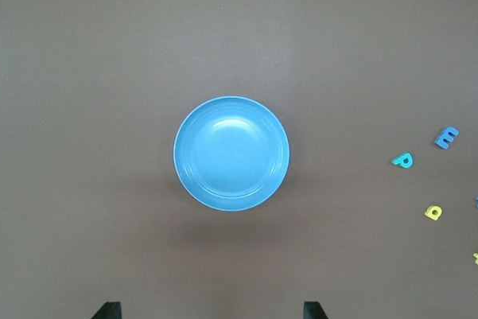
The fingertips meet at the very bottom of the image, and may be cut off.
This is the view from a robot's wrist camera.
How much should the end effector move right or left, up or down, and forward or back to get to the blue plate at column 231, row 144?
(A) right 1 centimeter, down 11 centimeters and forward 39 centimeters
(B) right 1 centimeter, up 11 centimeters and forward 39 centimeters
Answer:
B
